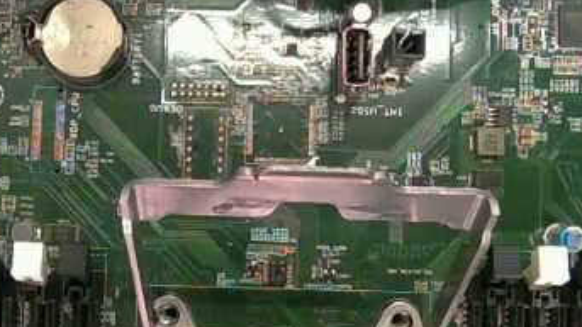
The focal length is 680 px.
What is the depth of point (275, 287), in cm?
16.3
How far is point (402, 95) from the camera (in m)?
0.166
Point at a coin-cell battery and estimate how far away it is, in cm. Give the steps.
Position in the image: (80, 36)
Opposite edges: (55, 0), (103, 84)
Apparent size = sqrt((103 - 55)**2 + (84 - 0)**2) = 97 px
Physical size ~ 2.3 cm
Distance = focal length * physical size / apparent size = 680 * 2.3 / 97 = 16.1 cm
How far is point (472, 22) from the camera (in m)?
0.167
